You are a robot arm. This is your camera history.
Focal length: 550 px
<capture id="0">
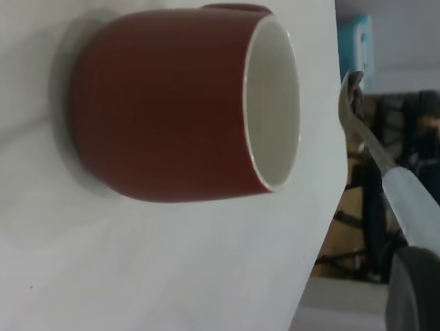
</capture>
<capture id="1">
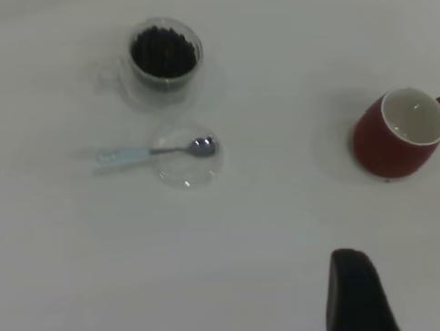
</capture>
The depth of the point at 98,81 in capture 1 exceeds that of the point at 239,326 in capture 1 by 4 inches.
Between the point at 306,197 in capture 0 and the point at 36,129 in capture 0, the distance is 17 inches.
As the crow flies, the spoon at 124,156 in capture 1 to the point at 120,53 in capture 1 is 6 inches.
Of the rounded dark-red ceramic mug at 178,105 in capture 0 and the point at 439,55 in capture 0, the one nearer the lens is the rounded dark-red ceramic mug at 178,105 in capture 0.
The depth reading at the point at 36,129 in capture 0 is 9 inches.
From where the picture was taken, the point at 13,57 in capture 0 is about 9 inches away.
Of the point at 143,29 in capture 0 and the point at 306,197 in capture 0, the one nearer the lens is the point at 143,29 in capture 0.
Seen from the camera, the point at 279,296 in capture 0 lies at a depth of 21 inches.
